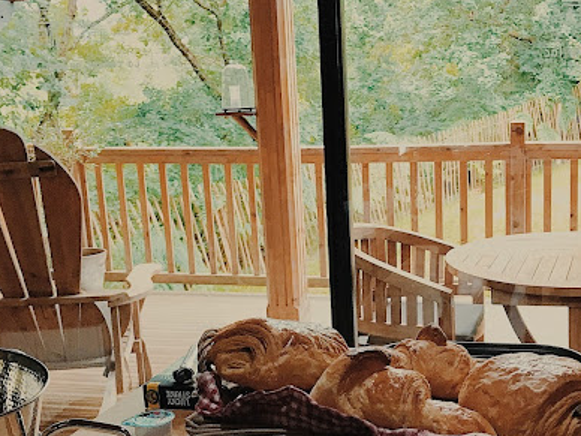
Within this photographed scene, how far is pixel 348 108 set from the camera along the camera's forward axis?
2337 mm

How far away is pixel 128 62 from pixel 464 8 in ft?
3.22

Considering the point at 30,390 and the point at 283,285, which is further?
the point at 283,285

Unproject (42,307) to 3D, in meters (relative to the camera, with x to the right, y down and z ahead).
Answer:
(-0.78, 0.29, 2.77)

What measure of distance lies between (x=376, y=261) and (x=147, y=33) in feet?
3.04

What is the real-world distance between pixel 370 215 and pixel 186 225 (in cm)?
59

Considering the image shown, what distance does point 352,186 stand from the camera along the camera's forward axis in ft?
7.82

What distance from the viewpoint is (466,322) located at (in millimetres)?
2378

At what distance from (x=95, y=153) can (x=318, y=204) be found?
70cm

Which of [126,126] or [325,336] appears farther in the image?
[126,126]

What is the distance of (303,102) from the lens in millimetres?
2462

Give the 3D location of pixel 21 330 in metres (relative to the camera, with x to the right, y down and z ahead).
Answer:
(-0.86, 0.36, 2.79)

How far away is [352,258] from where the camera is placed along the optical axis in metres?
2.43

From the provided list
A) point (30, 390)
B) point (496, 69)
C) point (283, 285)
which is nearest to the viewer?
point (30, 390)

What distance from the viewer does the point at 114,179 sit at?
2.66 meters

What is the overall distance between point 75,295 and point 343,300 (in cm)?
88

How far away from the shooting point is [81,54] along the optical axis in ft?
8.52

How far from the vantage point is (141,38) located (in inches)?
100

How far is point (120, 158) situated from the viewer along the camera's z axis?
263 cm

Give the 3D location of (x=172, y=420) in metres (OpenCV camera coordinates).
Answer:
(-0.17, 0.29, 1.23)

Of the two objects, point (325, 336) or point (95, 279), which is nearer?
point (325, 336)

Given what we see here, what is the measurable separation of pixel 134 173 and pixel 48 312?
0.55m

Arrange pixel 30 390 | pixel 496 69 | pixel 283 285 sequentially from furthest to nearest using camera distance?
pixel 283 285
pixel 496 69
pixel 30 390
